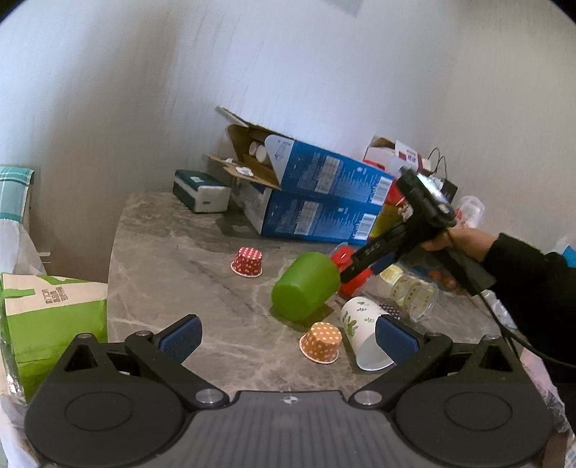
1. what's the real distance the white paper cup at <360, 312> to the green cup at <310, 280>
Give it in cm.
7.4 centimetres
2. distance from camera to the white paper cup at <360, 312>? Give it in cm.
31.3 centimetres
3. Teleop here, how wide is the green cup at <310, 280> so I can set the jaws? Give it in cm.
6.2 centimetres
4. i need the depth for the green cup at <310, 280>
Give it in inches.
13.2 inches
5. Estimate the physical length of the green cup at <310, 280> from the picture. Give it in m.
0.103 metres
